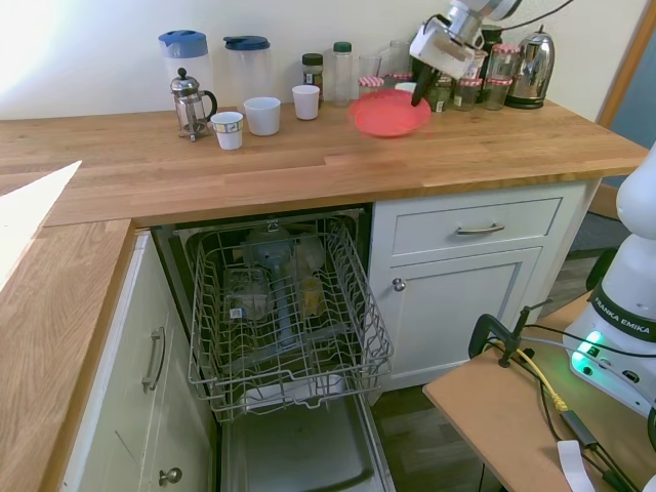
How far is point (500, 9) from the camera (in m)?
0.78
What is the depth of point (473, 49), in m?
0.94
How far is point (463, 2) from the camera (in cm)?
78.4
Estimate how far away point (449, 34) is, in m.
0.88
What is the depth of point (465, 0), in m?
0.78
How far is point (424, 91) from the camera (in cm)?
96.9
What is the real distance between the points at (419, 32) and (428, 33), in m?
0.03
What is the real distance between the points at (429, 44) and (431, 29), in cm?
3.0
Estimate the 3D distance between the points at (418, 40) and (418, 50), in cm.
2.2
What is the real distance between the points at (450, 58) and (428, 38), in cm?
10.6
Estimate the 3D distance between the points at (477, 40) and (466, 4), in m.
0.15
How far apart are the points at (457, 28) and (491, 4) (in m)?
0.10
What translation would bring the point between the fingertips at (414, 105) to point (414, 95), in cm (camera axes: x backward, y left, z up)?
1.4, 0.3, 1.8
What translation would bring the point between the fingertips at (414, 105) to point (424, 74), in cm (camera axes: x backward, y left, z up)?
5.0, -1.4, 5.6
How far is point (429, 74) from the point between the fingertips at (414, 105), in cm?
8.2
